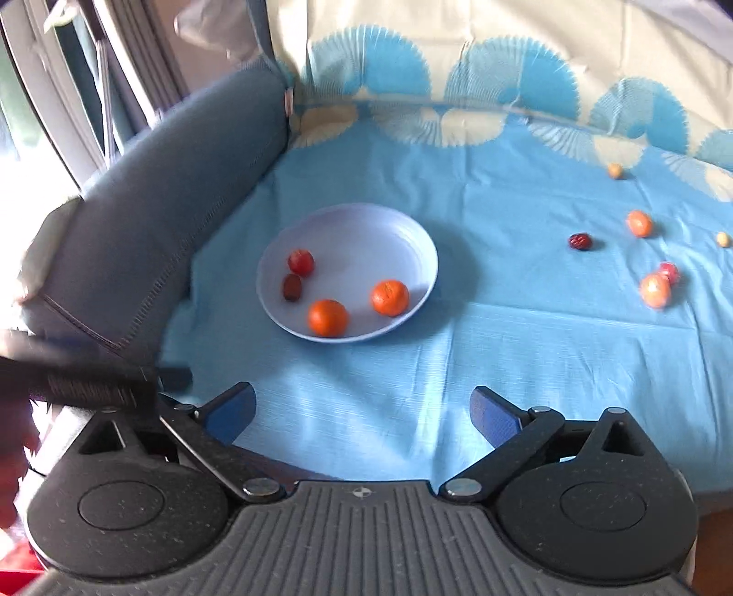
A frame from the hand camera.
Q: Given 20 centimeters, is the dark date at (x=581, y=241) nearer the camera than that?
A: no
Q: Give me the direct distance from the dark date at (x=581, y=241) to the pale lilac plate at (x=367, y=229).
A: 26.9 centimeters
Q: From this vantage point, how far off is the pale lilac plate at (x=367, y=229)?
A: 41.5 centimeters
